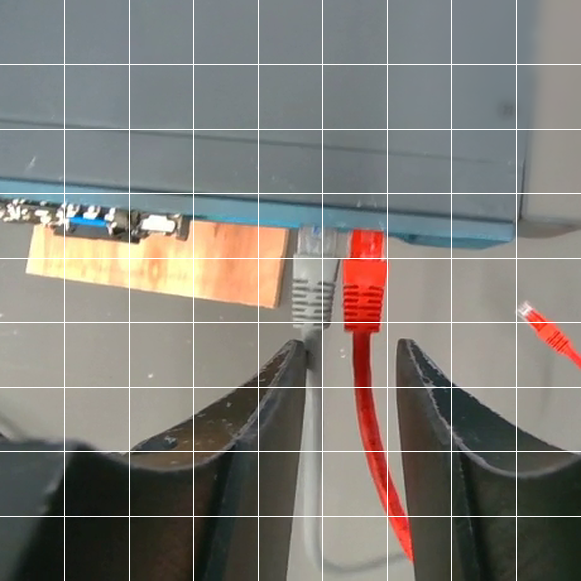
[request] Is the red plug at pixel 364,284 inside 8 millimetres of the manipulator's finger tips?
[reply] No
